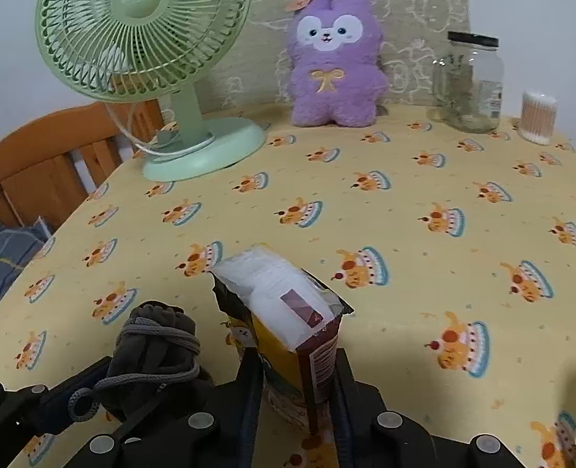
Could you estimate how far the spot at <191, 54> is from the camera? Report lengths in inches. 11.0 inches
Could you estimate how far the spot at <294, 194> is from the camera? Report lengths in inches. 11.5 inches
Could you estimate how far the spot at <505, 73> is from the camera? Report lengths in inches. 15.9 inches
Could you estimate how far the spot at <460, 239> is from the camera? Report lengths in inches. 8.4 inches
